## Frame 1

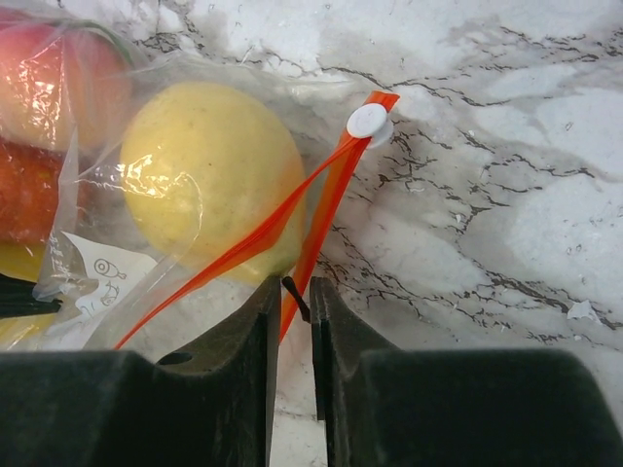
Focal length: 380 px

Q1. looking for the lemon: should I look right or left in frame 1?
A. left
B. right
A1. A. left

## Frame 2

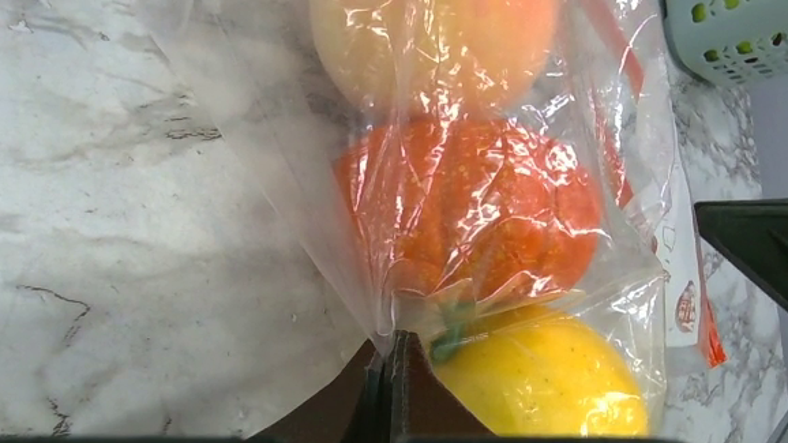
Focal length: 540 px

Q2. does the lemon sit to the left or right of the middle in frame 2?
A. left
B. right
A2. B. right

